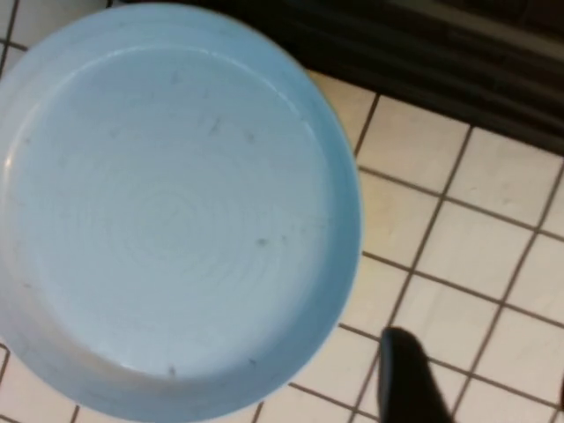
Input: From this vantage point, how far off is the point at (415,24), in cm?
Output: Roughly 27.2 cm.
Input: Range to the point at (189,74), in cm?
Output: Roughly 27.2 cm.
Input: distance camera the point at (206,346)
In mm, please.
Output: Roughly 295 mm.
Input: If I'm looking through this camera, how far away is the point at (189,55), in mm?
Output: Roughly 268 mm.
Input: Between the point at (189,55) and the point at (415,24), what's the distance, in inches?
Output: Roughly 4.5 in.
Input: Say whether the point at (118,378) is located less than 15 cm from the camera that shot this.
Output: No.
